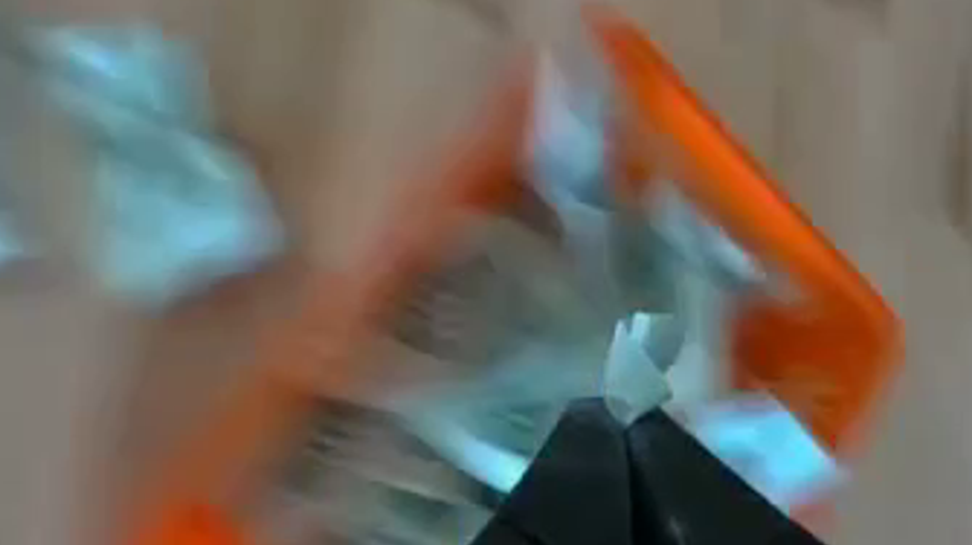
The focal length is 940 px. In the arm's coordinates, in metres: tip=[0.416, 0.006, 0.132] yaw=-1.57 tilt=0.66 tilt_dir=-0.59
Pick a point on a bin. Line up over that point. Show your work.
Bin: pixel (770, 285)
Where the gripper would land: (393, 462)
Gap right in the picture ≈ 0.093 m
Gap up in the picture ≈ 0.044 m
Picture right, in the arm's axes = (cos(yaw), sin(yaw)) = (cos(-1.57), sin(-1.57)) = (0.001, -1.000)
Picture up, in the arm's axes = (-sin(yaw), cos(yaw)) = (1.000, 0.001)
Move = gap right · picture right + gap up · picture up = 0.093 · (0.001, -1.000) + 0.044 · (1.000, 0.001) = (0.044, -0.093) m
Target = tip + move = (0.416, 0.006) + (0.044, -0.093) = (0.460, -0.087) m
Length of the move = √(0.044² + (-0.093)²) = 0.103 m
Lined up before the move (within 0.02 m)? 0.103 ≥ 0.02, so no
